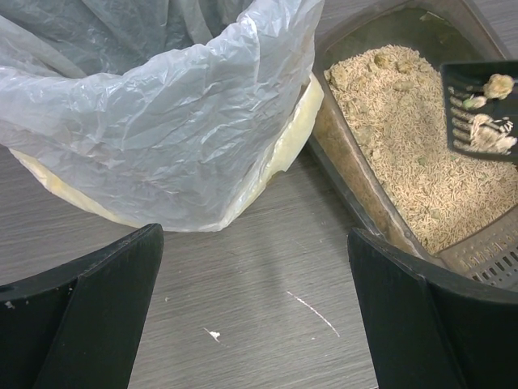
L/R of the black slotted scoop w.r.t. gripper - Right.
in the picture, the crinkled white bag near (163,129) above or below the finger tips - Above.
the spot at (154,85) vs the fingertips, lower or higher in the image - Higher.
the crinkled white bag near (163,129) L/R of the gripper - Left.
